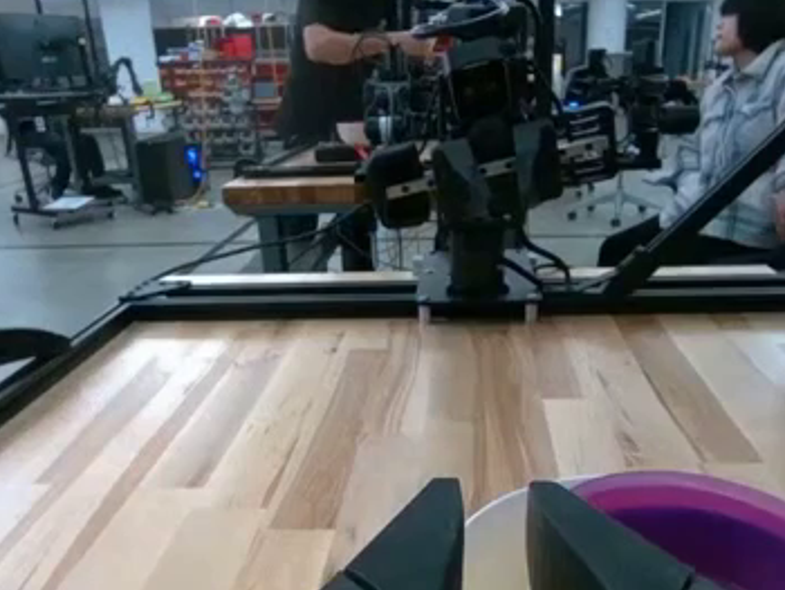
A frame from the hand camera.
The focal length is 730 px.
In the wrist camera view, aligning the jaws with the purple bowl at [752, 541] takes a move of 12 cm right and 10 cm down.
Moving straight along its axis, the tool tip reaches the level of the purple bowl after 17 cm.
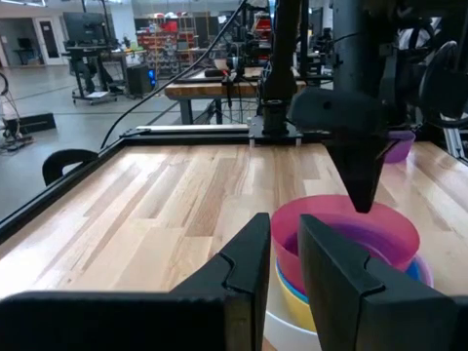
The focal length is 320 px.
In the wrist camera view, aligning the jaws with the yellow bowl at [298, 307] takes a move of 2 cm right and 11 cm down.
Moving straight along its axis, the tool tip reaches the level of the yellow bowl after 9 cm.
